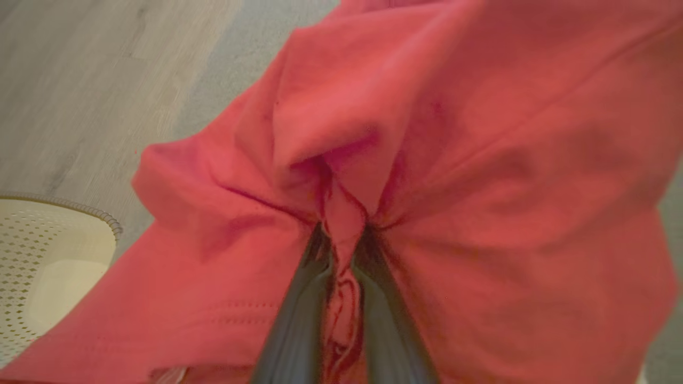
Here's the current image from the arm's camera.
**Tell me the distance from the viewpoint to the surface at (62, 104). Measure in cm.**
58.6 centimeters

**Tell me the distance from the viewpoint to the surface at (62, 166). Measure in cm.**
54.5 centimeters

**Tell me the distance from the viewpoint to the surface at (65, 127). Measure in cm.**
56.8 centimeters

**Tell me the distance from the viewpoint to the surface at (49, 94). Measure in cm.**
58.5 centimeters

